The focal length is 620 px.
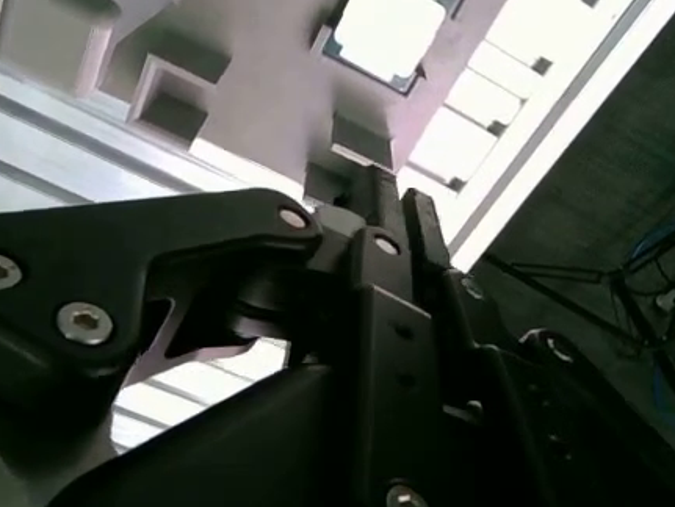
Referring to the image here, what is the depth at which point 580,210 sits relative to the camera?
50.83 inches

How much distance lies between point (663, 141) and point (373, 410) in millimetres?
1318

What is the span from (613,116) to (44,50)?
3.911 feet

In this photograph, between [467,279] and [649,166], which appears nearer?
[467,279]

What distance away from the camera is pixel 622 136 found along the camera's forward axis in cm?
120.0

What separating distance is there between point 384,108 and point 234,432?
10.85 inches

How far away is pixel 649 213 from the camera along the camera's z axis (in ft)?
4.25

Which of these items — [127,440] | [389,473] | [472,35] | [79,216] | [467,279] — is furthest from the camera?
[127,440]

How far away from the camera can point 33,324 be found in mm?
72

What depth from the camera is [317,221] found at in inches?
4.85

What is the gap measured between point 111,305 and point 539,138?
0.31 meters

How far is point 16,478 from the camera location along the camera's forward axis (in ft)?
0.22

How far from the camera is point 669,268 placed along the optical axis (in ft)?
4.24

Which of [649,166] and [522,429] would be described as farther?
[649,166]

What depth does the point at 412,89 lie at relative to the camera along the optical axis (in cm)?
30.8

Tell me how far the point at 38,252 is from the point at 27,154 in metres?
0.31

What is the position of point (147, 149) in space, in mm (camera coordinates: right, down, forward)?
(-107, -59, 352)

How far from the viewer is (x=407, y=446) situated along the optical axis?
7.5cm

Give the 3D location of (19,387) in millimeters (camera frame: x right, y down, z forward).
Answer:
(-36, 15, 71)

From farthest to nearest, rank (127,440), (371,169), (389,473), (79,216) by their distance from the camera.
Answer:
(127,440)
(371,169)
(79,216)
(389,473)

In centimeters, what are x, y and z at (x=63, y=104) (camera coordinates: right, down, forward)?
(-15.0, -8.2, 33.9)

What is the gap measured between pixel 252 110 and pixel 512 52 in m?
0.14

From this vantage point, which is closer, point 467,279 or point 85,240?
point 85,240
